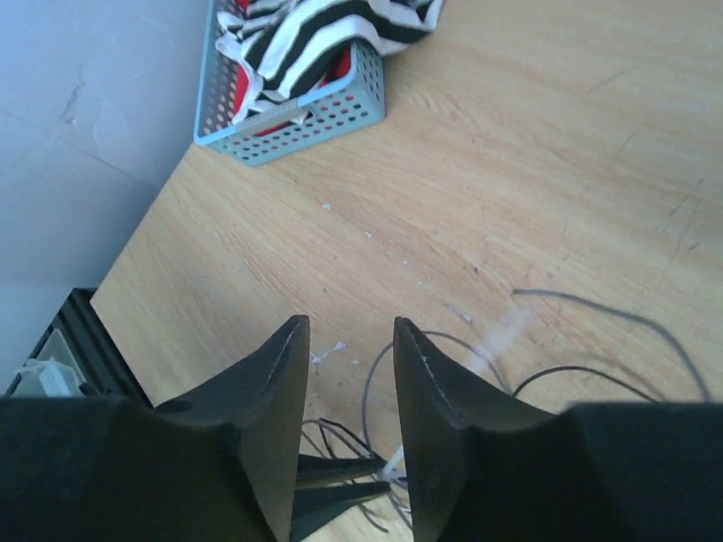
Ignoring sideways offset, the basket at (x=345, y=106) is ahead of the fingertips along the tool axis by 33 centimeters.
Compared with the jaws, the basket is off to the left.
